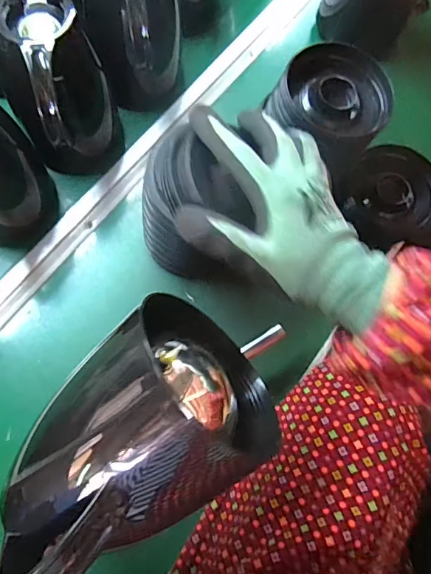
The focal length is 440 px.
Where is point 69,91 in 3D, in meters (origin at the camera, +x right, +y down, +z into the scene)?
(-0.165, -0.221, 0.482)

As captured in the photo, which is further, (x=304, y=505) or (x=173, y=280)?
(x=173, y=280)

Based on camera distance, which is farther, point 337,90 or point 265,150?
point 337,90

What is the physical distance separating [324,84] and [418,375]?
1.129 ft

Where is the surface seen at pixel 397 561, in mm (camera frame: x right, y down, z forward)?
(169, 255, 421)

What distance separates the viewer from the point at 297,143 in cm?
34.1

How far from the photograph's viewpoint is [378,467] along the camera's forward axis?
40.6 cm

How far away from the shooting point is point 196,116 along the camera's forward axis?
319 millimetres

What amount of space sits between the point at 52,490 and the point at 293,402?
0.265 m

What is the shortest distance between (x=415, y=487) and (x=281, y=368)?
0.705 ft

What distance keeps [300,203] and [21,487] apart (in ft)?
0.923

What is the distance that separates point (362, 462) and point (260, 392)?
0.149m

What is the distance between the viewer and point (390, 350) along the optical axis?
0.903ft

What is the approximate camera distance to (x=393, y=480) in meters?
0.409

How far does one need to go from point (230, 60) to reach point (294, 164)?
0.425 m

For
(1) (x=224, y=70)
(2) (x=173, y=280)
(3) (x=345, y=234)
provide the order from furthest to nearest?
(1) (x=224, y=70) > (2) (x=173, y=280) > (3) (x=345, y=234)

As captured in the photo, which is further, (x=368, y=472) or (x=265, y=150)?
(x=368, y=472)

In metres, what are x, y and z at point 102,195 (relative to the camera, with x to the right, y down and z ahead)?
(-0.154, -0.125, 0.582)

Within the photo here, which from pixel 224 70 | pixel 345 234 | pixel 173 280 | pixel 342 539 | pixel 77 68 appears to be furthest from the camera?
pixel 224 70

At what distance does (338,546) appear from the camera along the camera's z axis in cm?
37.7

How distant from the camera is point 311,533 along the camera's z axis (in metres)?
0.384

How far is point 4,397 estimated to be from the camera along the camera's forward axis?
0.510 meters

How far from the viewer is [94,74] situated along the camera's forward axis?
49.9 centimetres
